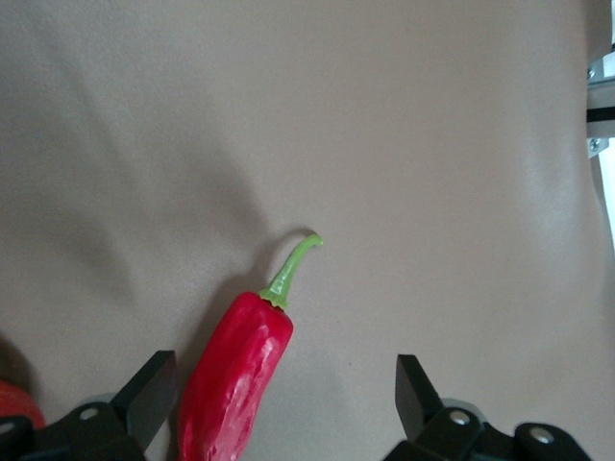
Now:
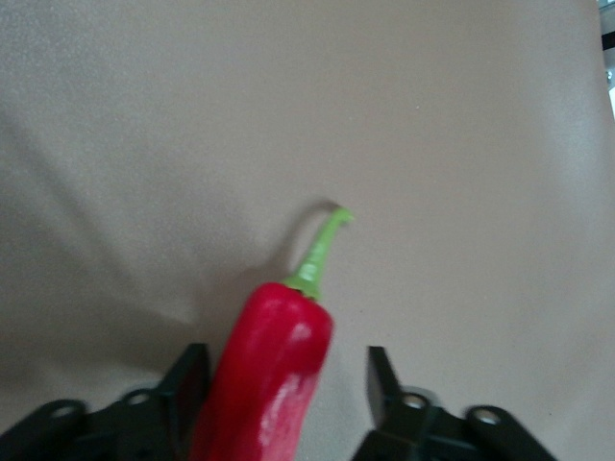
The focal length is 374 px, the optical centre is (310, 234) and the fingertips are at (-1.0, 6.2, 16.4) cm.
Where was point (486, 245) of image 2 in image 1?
[456, 279]
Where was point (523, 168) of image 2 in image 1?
[497, 218]
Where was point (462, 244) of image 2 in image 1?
[433, 276]
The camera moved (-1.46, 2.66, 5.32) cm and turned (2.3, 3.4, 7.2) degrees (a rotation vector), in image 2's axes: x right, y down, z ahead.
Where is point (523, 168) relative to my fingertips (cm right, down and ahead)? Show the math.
Match in image 1: (497, 218)
Lens distortion: small
Corrected for the turn = (497, 218) rotated by (-2.3, -3.4, -7.2) degrees = (467, 212)
Shift in x = 467 - 523 = -56 px
Pixels from centre = 467 - 310 = 157 px
Depth = (focal length * move right - pixels from centre * move ahead) / shift = (374 * (-1.46) - 157 * 5.32) / (-56) = (-546.04 - 835.24) / (-56) = -1381.28 / (-56) = 24.7 cm
Right of the camera = (x - centre x) * depth / focal length = (523 - 310) * 24.7 / 374 = 14.1 cm
Down from the camera = (y - centre y) * depth / focal length = (168 - 234) * 24.7 / 374 = -4.4 cm
Offset = (right, down, depth) - fingertips = (14.1, -4.4, 24.7) - (-1.0, 6.2, 16.4) = (15.1, -10.6, 8.3) cm
Between the fingers? no
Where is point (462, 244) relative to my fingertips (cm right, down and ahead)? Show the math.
Match in image 1: (433, 276)
Lens distortion: small
Corrected for the turn = (433, 276) rotated by (-2.3, -3.4, -7.2) degrees = (415, 276)
Shift in x = 415 - 462 = -47 px
Pixels from centre = 415 - 310 = 105 px
Depth = (focal length * move right - pixels from centre * move ahead) / shift = (374 * (-1.46) - 105 * 5.32) / (-47) = (-546.04 - 558.6) / (-47) = -1104.64 / (-47) = 23.5 cm
Right of the camera = (x - centre x) * depth / focal length = (462 - 310) * 23.5 / 374 = 9.6 cm
Down from the camera = (y - centre y) * depth / focal length = (244 - 234) * 23.5 / 374 = 0.6 cm
Offset = (right, down, depth) - fingertips = (9.6, 0.6, 23.5) - (-1.0, 6.2, 16.4) = (10.6, -5.6, 7.1) cm
Between the fingers? no
